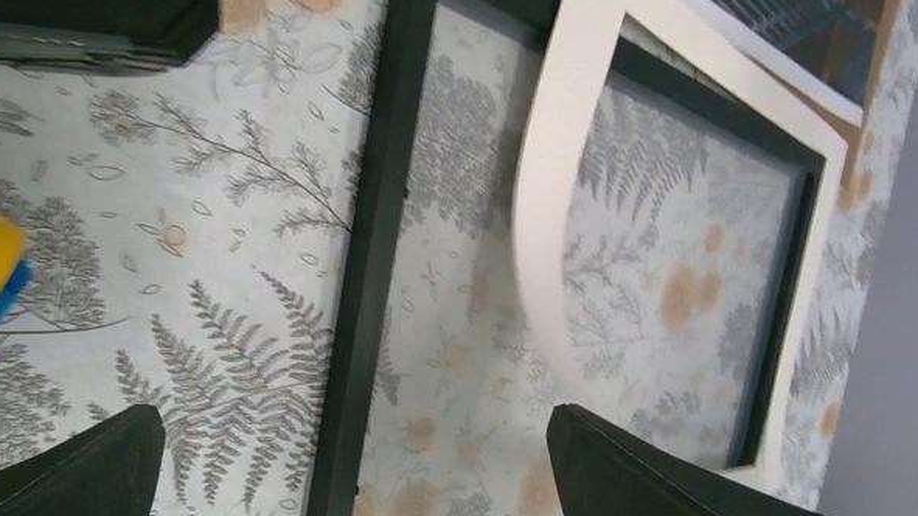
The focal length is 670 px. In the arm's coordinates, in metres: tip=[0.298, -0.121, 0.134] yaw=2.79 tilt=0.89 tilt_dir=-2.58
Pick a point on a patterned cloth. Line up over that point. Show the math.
Patterned cloth: pixel (170, 179)
Where the gripper would land: (157, 320)
Error right in the picture ≈ 0.008 m
Error up in the picture ≈ 0.051 m
Picture right, in the arm's axes = (cos(yaw), sin(yaw)) = (cos(2.79), sin(2.79)) = (-0.939, 0.344)
Picture up, in the arm's axes = (-sin(yaw), cos(yaw)) = (-0.344, -0.939)
Move = error right × picture right + error up × picture up = 0.008 × (-0.939, 0.344) + 0.051 × (-0.344, -0.939) = (-0.025, -0.045) m
Target = tip + move = (0.298, -0.121) + (-0.025, -0.045) = (0.273, -0.166) m
Length of the move = √((-0.025)² + (-0.045)²) = 0.051 m
Lined up before the move (within 0.02 m)? 0.051 ≥ 0.02, so no
